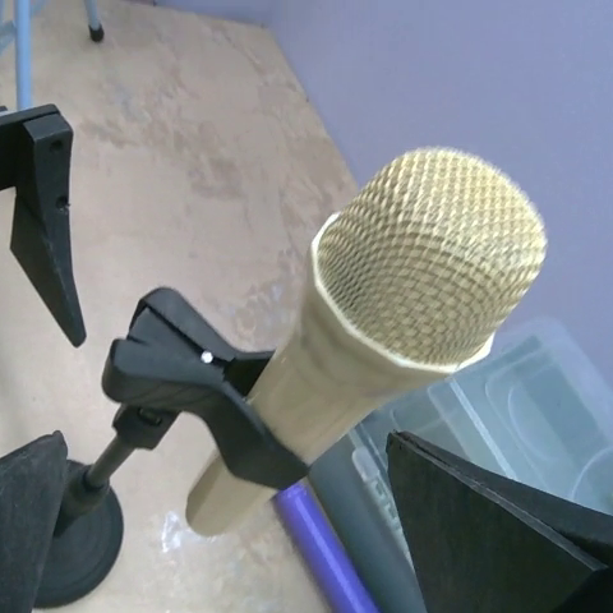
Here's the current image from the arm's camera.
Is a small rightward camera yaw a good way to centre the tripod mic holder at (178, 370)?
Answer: No
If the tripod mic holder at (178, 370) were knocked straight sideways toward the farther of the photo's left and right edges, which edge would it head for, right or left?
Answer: Right
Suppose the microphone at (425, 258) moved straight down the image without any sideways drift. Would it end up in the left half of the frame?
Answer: No
